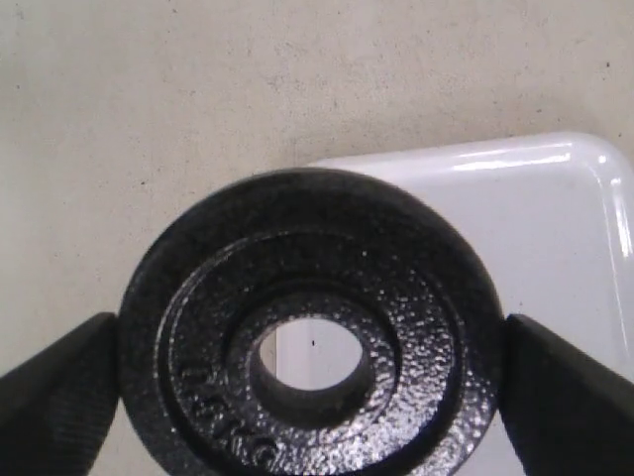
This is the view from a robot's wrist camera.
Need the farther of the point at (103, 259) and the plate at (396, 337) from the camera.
Given the point at (103, 259) and the plate at (396, 337), the farther one from the lens is the point at (103, 259).
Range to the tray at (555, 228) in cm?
The depth of the tray at (555, 228) is 27.0 cm.
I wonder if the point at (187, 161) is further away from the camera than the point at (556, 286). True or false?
True.
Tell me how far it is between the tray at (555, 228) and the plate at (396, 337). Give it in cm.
Going straight from the tray at (555, 228) to the plate at (396, 337) covers 19.8 cm.
